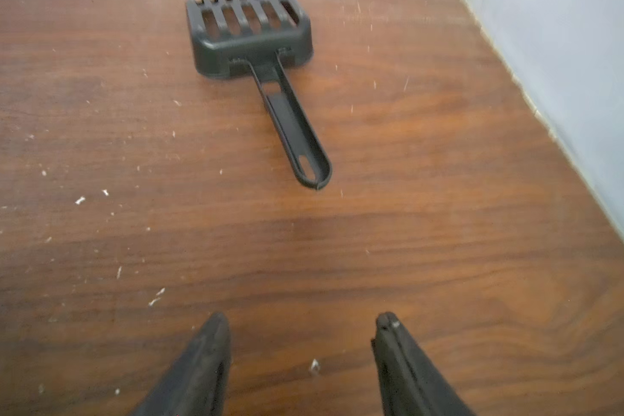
What vertical correction in the tool frame aligns the tool tip with the black slotted scoop near <252, 30>? Tell me briefly. Target offset 7.7 cm up.
Which way is the black slotted scoop near <252, 30> from the gripper, left or right? Tell me briefly. Left, that's it.
How far away along the pointing direction is the black slotted scoop near <252, 30> from the gripper fingertips? Tell me briefly. About 18.0 cm along the axis.
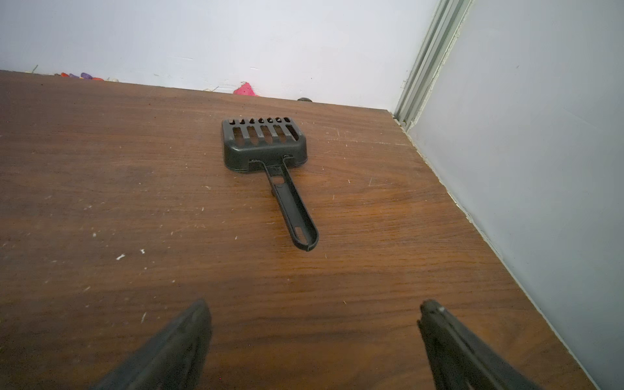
What vertical correction in the tool frame aligns the tool tip with the black scoop near <266, 145>? Tell me briefly. Target offset 2.0 cm up.
Which way is the black scoop near <266, 145> from the gripper, left or right? Tell me briefly. Left, that's it.
How far away along the pointing direction is the black scoop near <266, 145> from the gripper fingertips? Tell me briefly. About 17.9 cm along the axis.
